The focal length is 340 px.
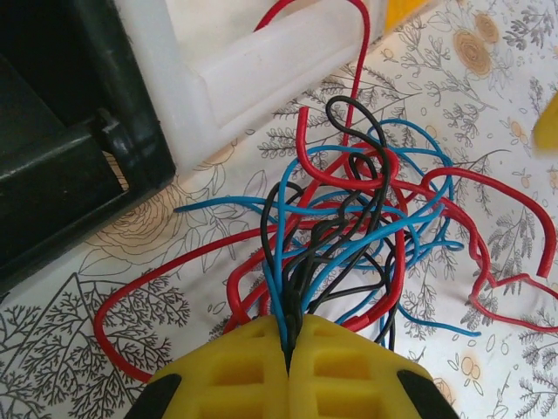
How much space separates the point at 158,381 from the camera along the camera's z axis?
62 mm

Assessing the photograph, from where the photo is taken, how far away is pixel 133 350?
0.11 meters

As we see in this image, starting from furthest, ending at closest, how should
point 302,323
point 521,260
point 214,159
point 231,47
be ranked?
1. point 521,260
2. point 214,159
3. point 231,47
4. point 302,323

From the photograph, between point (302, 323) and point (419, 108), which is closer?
point (302, 323)

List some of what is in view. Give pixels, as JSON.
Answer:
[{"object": "cables", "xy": [357, 218]}]

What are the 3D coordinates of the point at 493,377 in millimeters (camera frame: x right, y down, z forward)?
(110, 87, 175)

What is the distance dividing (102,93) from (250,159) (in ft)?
0.25

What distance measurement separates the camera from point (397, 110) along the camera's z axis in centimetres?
19.7

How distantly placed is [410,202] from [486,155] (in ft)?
0.28

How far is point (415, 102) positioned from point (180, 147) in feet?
0.53

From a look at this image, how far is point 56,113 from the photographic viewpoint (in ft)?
0.38

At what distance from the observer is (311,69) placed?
130 mm

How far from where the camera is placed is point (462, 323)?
0.577 feet

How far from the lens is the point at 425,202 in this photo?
187mm

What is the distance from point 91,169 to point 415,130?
0.573 feet

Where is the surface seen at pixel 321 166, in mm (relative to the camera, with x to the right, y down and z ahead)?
(19, -21, 163)

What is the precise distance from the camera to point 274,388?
5.9cm

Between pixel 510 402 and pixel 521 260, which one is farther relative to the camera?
pixel 521 260
